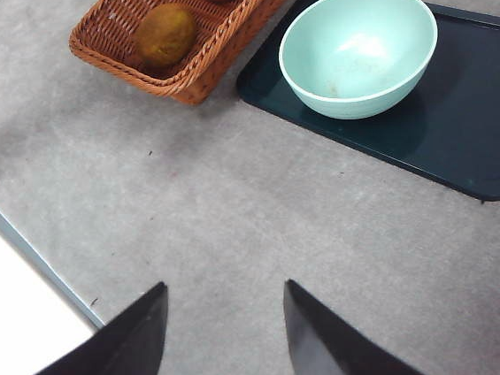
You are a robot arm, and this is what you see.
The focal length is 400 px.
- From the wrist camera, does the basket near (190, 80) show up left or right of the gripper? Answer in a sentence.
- Relative to the end effector, the basket near (190, 80) falls on the left.
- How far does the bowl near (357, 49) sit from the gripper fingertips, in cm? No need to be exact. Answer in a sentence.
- Distance from the claw tips to the bowl near (357, 49) is estimated at 33cm.
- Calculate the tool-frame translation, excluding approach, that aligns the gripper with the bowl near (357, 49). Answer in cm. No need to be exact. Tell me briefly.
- Go 12cm to the right and 7cm up.
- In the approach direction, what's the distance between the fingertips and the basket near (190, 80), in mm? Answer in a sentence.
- Measured along the approach axis, the fingertips are short of the basket near (190, 80) by 273mm.
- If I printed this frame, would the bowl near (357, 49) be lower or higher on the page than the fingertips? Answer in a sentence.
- The bowl near (357, 49) is higher in the frame.
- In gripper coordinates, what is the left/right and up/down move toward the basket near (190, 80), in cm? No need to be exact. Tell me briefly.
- You'd move 3cm to the left and 4cm up.
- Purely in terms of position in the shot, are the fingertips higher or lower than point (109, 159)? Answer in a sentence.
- In the shot, the fingertips appear lower than point (109, 159).
